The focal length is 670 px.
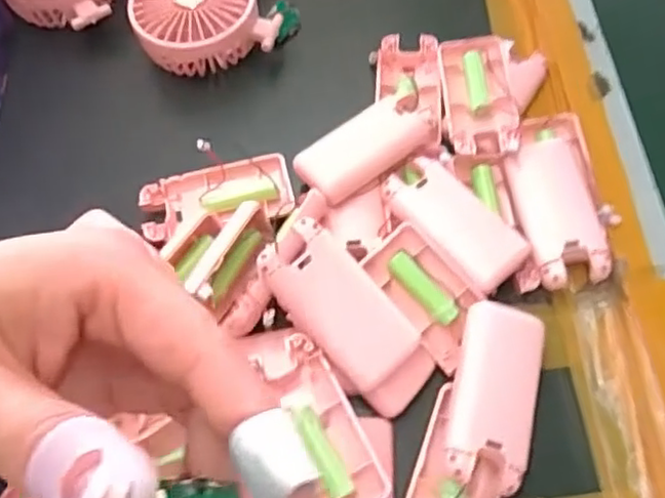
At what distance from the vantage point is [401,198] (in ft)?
1.336

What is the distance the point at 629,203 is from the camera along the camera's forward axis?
0.407 metres

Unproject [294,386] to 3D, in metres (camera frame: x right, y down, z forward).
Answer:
(-0.020, 0.075, 0.374)

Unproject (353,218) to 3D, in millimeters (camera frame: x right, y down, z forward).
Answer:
(14, -19, 415)

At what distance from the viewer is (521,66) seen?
45.4 centimetres

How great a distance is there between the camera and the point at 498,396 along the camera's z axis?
35.1 cm

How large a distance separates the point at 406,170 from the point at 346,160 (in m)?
0.039

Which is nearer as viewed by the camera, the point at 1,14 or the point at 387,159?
the point at 387,159

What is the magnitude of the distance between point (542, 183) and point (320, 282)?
16.0cm

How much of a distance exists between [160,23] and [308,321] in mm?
237

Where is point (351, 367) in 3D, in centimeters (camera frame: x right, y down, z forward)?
(1.1, 6.2, 36.0)

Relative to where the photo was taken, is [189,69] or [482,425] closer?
[482,425]

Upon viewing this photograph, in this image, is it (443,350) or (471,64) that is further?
(471,64)

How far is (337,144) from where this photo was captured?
0.419m

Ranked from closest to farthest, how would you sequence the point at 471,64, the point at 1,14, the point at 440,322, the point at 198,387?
the point at 198,387 < the point at 440,322 < the point at 471,64 < the point at 1,14

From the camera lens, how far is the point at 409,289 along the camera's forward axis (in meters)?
0.388

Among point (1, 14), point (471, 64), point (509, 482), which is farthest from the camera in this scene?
point (1, 14)

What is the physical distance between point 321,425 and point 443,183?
16.0 centimetres

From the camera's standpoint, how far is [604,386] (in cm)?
38.0

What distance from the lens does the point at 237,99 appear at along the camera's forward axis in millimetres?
728

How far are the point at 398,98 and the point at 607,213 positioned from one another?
0.150 m

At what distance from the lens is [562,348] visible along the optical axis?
0.392m

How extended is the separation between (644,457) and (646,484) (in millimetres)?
13
